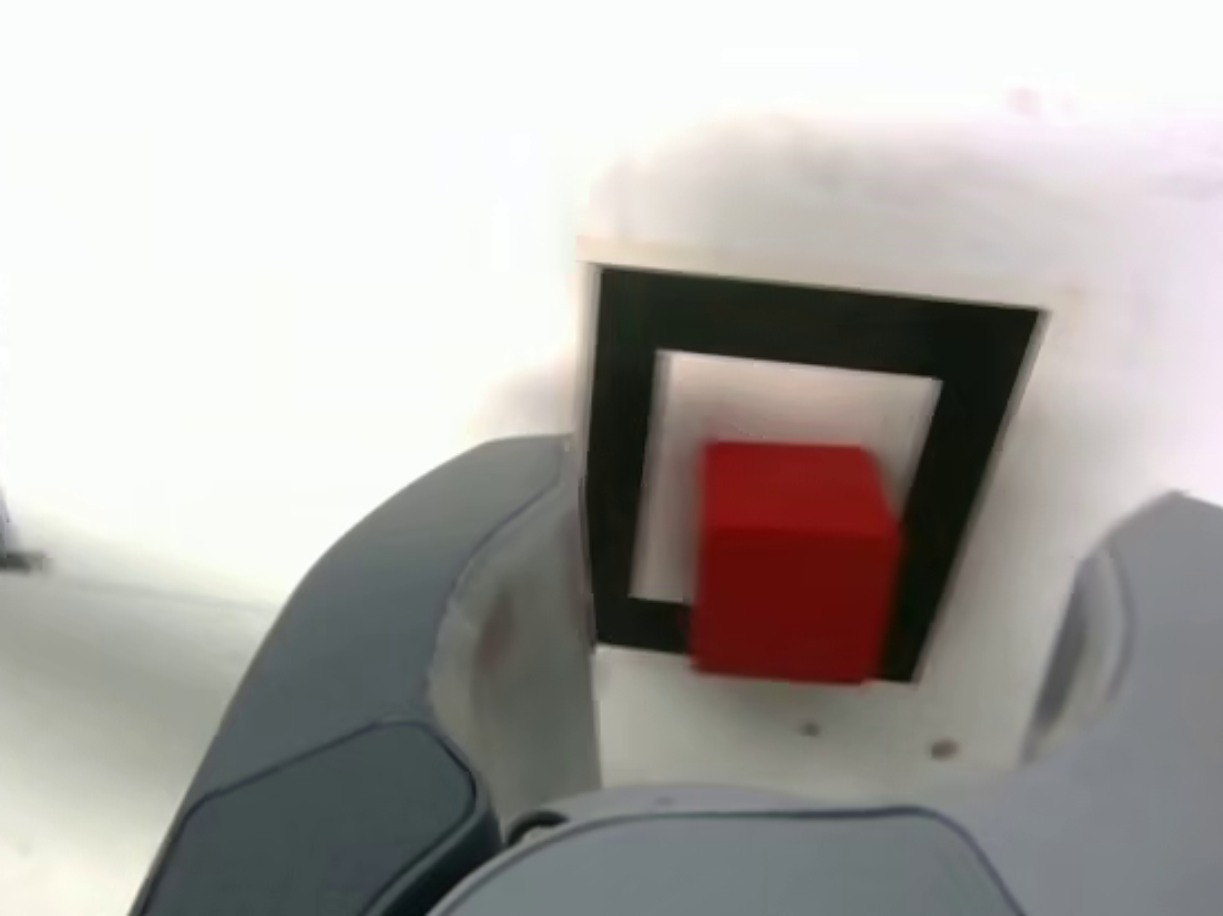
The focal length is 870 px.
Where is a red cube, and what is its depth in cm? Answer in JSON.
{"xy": [801, 539], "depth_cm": 17.5}
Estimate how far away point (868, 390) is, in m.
0.196
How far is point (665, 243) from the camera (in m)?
0.185
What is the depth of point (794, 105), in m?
0.168
